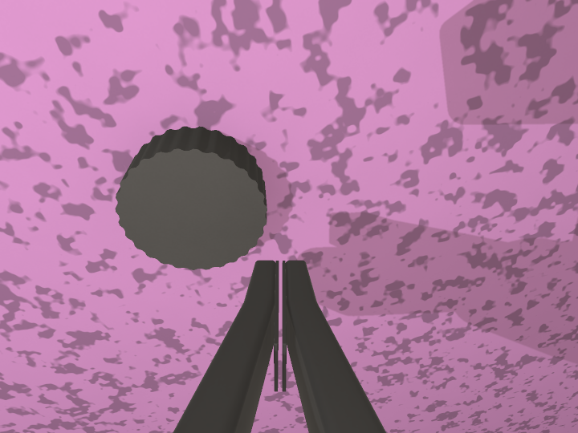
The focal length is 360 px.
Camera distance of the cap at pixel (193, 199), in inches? 5.4 in
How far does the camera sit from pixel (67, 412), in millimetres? 251 mm
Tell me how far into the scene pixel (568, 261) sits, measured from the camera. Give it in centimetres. 21.1 cm
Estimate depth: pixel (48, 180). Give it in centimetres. 15.0 cm
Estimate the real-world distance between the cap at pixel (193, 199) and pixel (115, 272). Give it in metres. 0.075 m
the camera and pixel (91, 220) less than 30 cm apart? Yes
